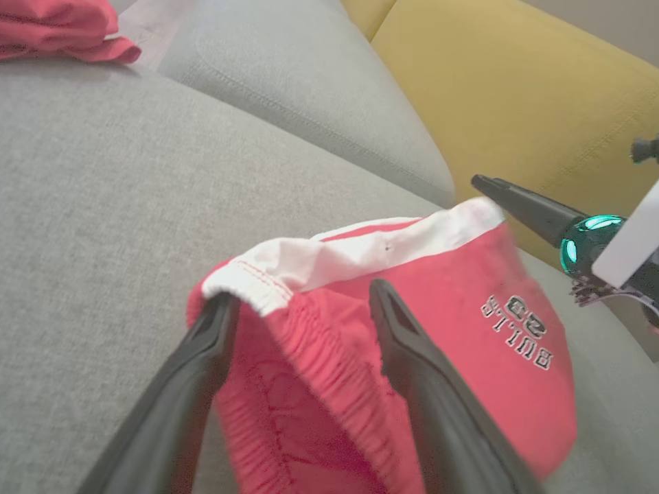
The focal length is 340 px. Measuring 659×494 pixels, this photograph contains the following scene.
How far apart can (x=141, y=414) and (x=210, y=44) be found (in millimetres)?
535

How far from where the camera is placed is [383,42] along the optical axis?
1.292 meters

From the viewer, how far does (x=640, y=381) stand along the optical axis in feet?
1.369

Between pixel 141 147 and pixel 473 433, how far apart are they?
0.216 m

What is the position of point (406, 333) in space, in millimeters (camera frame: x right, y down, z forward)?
(19, 21, 82)

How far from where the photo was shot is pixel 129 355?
12.0cm

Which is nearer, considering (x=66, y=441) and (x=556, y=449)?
(x=66, y=441)

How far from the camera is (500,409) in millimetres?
197

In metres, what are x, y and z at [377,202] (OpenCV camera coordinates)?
(0.044, -0.042, 0.324)

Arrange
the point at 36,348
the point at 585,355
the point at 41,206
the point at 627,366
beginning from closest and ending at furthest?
the point at 36,348
the point at 41,206
the point at 585,355
the point at 627,366

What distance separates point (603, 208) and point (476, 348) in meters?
0.582

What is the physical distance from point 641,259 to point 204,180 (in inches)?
10.28

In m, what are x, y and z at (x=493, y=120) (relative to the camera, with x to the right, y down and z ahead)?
(0.338, -0.262, 0.727)

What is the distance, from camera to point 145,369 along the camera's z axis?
0.120 meters

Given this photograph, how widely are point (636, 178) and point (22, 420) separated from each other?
810 millimetres

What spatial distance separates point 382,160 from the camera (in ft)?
1.858

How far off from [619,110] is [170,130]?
664 millimetres

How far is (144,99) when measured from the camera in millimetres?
237

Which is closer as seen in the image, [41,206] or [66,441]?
[66,441]

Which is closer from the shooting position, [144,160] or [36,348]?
[36,348]

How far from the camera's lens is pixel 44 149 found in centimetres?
15.7

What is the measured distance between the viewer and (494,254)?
0.906 feet

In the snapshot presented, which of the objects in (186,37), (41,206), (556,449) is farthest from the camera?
(186,37)
